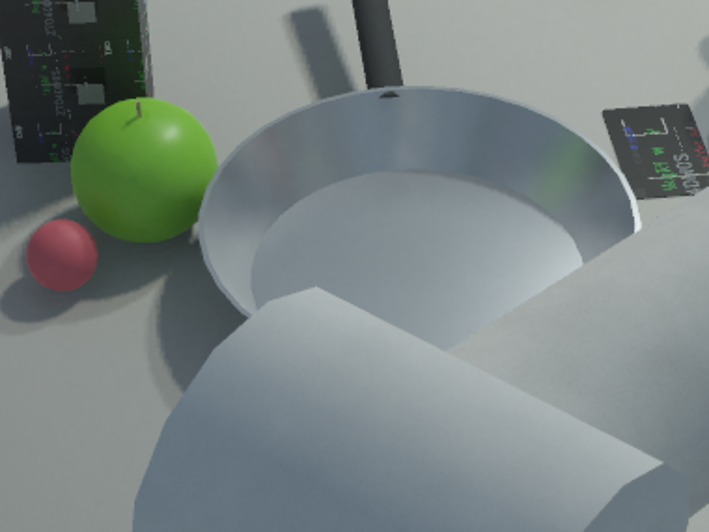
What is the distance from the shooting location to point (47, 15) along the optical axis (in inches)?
46.59

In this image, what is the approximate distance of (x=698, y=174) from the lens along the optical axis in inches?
48.79

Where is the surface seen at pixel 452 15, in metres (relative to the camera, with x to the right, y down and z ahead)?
(0.064, -0.162, 1.365)

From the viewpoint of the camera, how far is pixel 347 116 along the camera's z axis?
1.228 meters

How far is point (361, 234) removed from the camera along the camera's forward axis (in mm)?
1197

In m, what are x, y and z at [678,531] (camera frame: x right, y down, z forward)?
(0.091, 0.074, 0.591)

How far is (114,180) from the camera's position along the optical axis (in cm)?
114.8

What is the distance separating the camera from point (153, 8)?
4.509ft

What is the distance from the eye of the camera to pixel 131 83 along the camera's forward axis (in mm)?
1218

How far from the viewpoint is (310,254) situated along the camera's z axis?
1.184 metres

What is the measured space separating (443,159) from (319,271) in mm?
117
